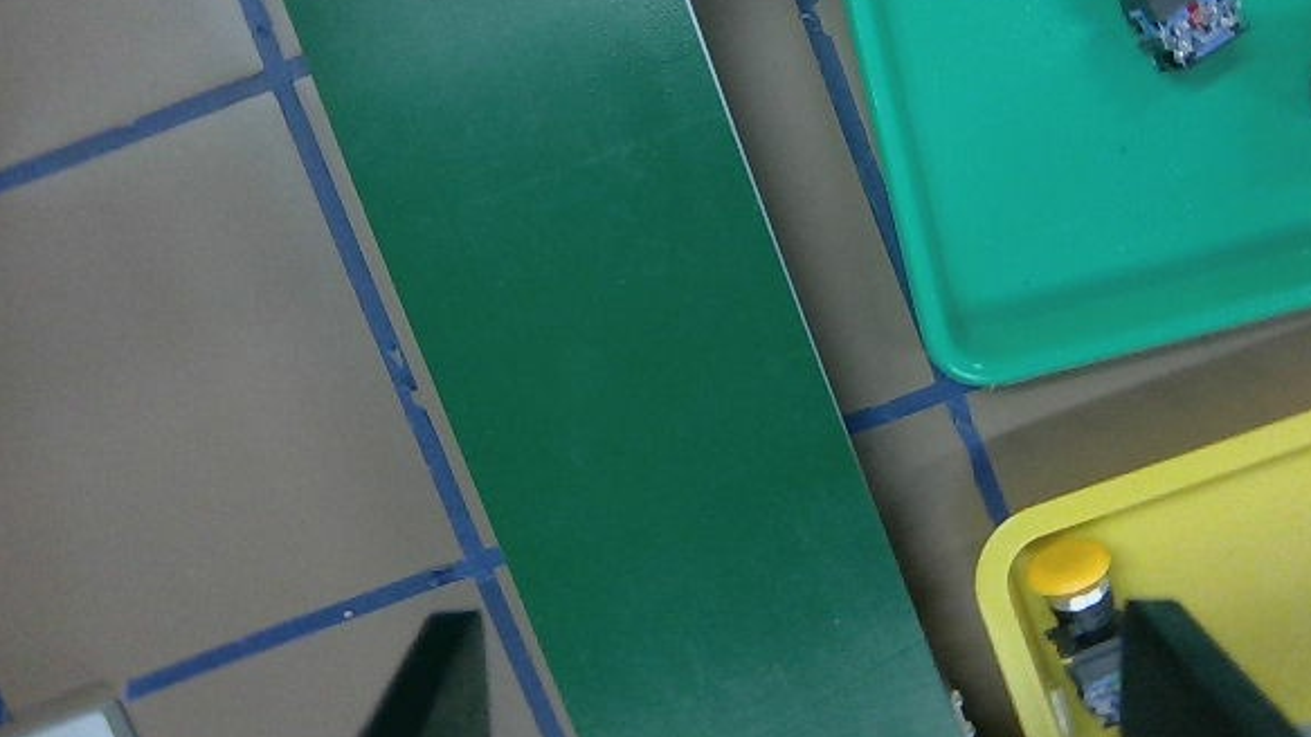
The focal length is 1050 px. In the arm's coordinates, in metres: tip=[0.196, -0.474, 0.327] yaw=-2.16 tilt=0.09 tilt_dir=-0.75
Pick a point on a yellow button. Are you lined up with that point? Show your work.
Yellow button: pixel (1067, 569)
Going straight down, the gripper lands at: (743, 383)
Offset right in the image: about 0.144 m
Offset up in the image: about -0.095 m
Image right, in the arm's axes = (cos(yaw), sin(yaw)) = (cos(-2.16), sin(-2.16)) = (-0.556, -0.831)
Image up, in the arm's axes = (-sin(yaw), cos(yaw)) = (0.831, -0.556)
Move = offset right * image right + offset up * image up = 0.144 * (-0.556, -0.831) + (-0.095) * (0.831, -0.556) = (-0.159, -0.067) m
Goal = tip + move = (0.196, -0.474) + (-0.159, -0.067) = (0.037, -0.541) m
Distance to move = sqrt((-0.159)^2 + (-0.067)^2) = 0.173 m
Lined up (within 0.02 m)? 0.173 >= 0.02, so no
